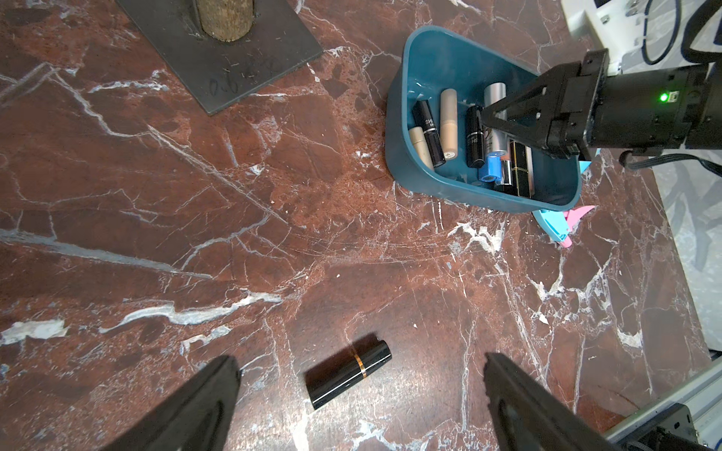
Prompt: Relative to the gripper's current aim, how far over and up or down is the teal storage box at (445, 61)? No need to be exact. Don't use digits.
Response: Right one hundred two millimetres / up one hundred fourteen millimetres.

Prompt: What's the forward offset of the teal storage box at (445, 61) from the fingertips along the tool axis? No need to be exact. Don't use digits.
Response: Two hundred eighty-five millimetres.

